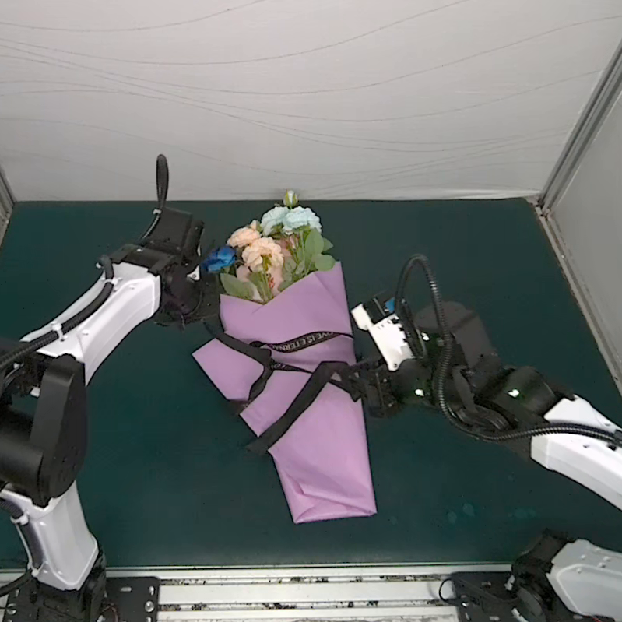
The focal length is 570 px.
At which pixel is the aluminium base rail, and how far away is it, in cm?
(270, 606), 76.5 cm
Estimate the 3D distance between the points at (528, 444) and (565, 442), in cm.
3.8
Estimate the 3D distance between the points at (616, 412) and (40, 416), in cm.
91.7
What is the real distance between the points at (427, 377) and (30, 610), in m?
0.60
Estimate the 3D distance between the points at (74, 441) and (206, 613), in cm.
41.2
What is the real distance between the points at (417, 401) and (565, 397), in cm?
16.6
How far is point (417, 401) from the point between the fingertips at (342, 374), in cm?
13.5
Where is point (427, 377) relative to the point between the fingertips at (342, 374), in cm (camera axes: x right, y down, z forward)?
8.0, -2.2, -12.8
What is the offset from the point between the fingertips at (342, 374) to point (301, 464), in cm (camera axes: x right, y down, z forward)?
-5.3, 14.8, 5.9
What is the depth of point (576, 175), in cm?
119.8
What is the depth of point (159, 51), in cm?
100.2
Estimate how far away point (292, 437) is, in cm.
85.4
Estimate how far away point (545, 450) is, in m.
0.54
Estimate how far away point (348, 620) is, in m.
0.75
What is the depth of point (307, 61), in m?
1.01
